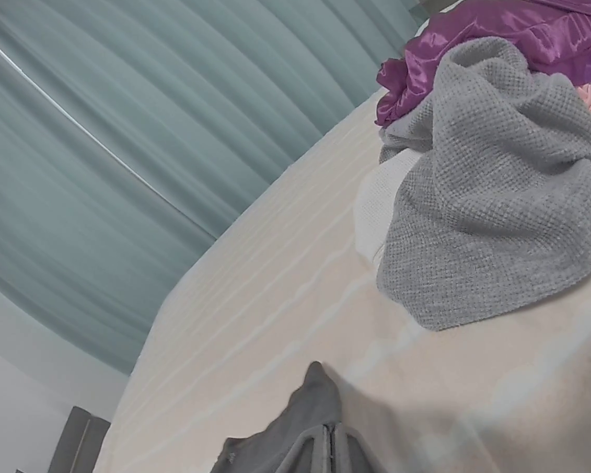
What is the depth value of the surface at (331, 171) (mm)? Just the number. 548
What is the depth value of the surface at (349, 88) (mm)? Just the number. 1247
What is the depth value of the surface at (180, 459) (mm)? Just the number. 252
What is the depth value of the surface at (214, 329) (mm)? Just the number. 437
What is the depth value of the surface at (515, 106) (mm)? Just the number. 120
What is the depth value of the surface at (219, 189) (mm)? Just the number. 1406
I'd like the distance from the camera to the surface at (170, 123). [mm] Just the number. 1253
